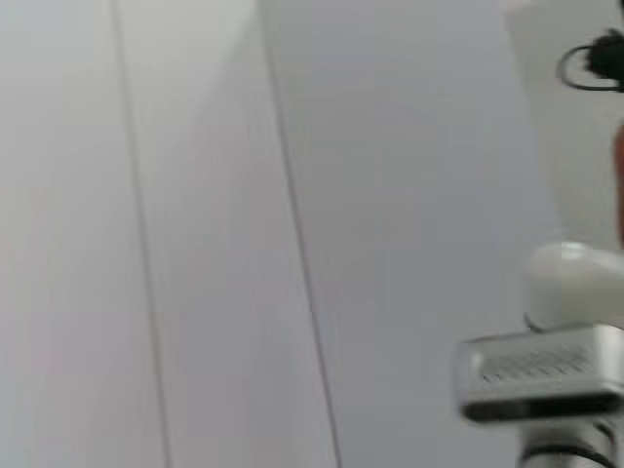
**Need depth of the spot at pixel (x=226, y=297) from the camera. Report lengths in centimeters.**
71.8cm from the camera.

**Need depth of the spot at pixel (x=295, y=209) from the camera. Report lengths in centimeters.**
Close to 90.5cm.

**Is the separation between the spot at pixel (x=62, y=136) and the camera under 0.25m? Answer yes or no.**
no

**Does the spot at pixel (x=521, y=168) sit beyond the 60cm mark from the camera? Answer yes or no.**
yes

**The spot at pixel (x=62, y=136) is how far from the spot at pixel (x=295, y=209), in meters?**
Roughly 0.416m in a straight line.

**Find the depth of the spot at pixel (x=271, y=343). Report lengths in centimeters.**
78.2cm or so.

